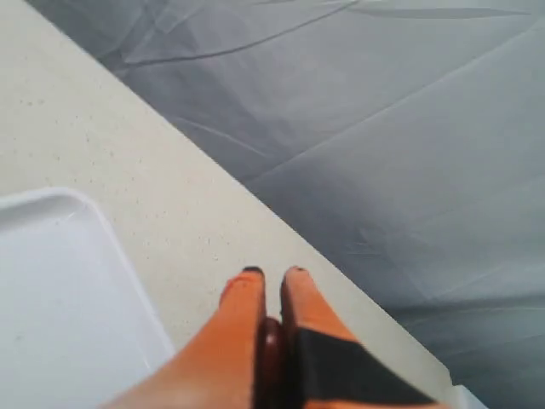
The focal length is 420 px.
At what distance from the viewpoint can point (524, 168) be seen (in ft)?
1.974

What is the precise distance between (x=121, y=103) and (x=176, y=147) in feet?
0.213

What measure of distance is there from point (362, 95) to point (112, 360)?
1.336ft

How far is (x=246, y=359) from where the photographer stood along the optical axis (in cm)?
7.3

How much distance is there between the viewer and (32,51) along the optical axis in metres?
0.310

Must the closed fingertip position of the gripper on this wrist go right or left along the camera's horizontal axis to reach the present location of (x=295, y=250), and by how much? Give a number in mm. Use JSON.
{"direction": "right", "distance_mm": 29}

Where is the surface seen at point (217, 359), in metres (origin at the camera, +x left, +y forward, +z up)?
(0.009, 0.073, -0.030)

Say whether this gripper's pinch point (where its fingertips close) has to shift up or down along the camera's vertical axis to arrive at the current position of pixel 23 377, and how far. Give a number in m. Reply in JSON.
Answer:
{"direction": "down", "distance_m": 0.065}

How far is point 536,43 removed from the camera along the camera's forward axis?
477mm

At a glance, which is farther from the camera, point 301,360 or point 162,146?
point 162,146

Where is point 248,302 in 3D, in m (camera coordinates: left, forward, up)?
(0.005, 0.094, -0.026)

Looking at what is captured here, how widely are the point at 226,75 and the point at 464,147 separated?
1.106 ft

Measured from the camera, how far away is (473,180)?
620mm

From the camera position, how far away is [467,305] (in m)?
0.837

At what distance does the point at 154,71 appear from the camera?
0.512m

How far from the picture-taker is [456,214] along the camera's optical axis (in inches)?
26.40

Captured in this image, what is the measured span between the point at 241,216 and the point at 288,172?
186mm

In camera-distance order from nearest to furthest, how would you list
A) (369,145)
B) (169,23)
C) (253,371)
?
(253,371) → (169,23) → (369,145)

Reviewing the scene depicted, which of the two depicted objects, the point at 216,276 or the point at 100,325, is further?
the point at 216,276

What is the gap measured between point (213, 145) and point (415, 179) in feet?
0.989

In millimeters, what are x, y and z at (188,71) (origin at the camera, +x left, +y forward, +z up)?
(100, 512, 139)

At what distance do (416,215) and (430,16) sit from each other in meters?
0.322

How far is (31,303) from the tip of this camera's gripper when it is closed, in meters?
0.175

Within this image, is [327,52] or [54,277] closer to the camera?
[54,277]

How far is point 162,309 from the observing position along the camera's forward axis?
1.012ft

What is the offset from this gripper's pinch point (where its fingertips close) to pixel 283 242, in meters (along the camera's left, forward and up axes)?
(-0.013, 0.389, -0.037)

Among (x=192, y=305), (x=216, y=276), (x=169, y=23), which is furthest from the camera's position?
(x=169, y=23)
